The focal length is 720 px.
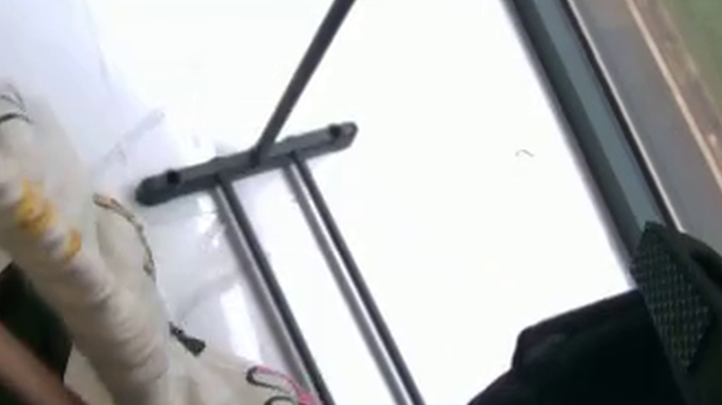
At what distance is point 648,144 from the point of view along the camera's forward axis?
57.50 inches

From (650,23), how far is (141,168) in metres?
0.976

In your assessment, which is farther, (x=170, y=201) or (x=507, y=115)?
(x=507, y=115)

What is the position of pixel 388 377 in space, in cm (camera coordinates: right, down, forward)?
(4.5, 29.0, 116.4)

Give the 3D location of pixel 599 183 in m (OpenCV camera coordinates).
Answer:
(0.486, -0.035, 1.501)

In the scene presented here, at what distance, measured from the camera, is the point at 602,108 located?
4.941 ft

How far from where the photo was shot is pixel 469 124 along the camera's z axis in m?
1.444

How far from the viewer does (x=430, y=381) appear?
3.912 ft

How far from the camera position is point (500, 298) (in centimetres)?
131.4

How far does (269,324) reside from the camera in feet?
3.666

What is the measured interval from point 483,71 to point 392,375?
683 millimetres

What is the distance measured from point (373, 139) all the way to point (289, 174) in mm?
186

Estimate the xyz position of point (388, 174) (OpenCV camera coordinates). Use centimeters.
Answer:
(4.8, -4.8, 131.9)

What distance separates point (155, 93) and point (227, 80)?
13.5 cm

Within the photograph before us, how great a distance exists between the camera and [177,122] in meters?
1.181

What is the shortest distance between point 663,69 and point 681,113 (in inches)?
3.54

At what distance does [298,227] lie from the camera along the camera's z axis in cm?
120.8

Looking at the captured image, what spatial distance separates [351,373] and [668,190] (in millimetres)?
744

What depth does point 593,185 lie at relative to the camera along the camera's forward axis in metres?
1.506

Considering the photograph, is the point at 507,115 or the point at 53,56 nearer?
the point at 53,56
